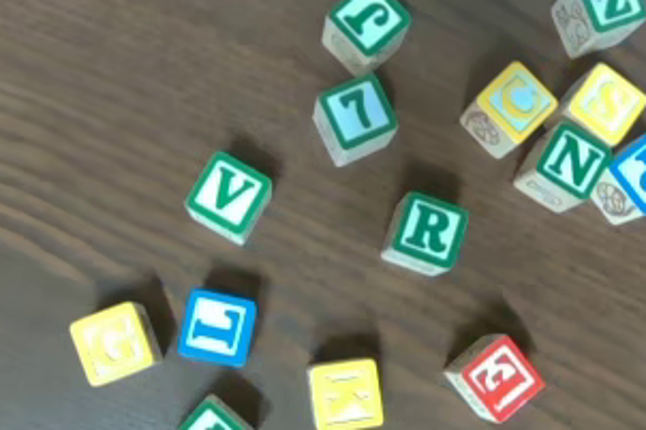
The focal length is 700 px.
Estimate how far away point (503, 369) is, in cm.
31.8
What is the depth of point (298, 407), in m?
0.342
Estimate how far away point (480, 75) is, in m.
0.360
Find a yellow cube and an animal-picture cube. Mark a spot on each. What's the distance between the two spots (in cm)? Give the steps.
Yellow cube: at (347, 398), depth ≈ 31.4 cm
Animal-picture cube: at (371, 18), depth ≈ 32.8 cm
Difference in the image plane ≈ 17.8 cm
Depth difference = 32.8 − 31.4 = 1.4 cm
Distance = √(difference in the image plane² + depth difference²) = √(17.8² + 1.4²) = 17.9 cm
